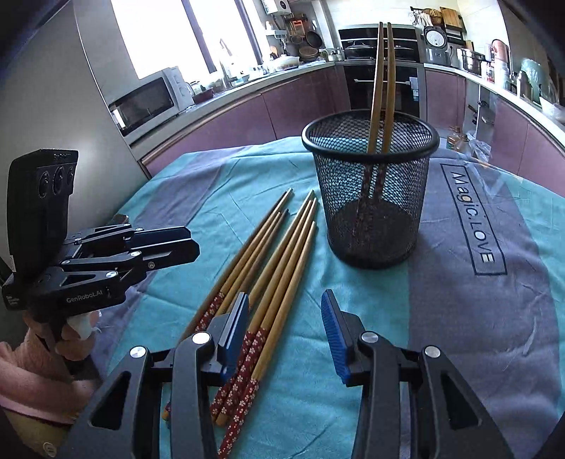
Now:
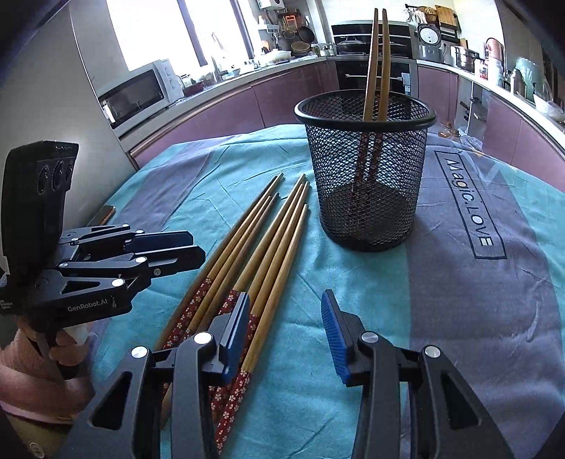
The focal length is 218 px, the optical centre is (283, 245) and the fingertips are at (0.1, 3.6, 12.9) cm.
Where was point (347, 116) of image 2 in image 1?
[352, 140]
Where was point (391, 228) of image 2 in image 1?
[394, 247]
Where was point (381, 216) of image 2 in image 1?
[384, 235]
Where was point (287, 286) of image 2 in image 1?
[295, 302]
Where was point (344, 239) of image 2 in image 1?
[349, 258]
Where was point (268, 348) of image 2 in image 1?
[276, 359]
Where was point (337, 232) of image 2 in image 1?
[342, 251]
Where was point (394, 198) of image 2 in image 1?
[397, 217]
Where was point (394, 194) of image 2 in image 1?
[398, 213]
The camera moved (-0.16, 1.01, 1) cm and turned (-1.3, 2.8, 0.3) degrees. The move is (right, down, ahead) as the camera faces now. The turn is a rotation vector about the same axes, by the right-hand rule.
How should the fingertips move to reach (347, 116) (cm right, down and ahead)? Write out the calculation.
In image 1: (352, 140)
Lens distortion: too large to triangulate
Depth ≈ 14.4 cm
Right of the camera ≈ 5.0 cm
Down from the camera ≈ -10.1 cm
Offset = (right, down, depth) − fingertips = (5.0, -10.1, 14.4) − (0.1, 3.6, 12.9) = (4.9, -13.7, 1.5) cm
Between the fingers? no
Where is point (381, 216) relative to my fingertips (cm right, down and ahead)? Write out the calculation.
In image 1: (384, 235)
Lens distortion: too large to triangulate
Depth ≈ 13.2 cm
Right of the camera ≈ 6.4 cm
Down from the camera ≈ -1.9 cm
Offset = (right, down, depth) − fingertips = (6.4, -1.9, 13.2) − (0.1, 3.6, 12.9) = (6.3, -5.5, 0.3) cm
Between the fingers? no
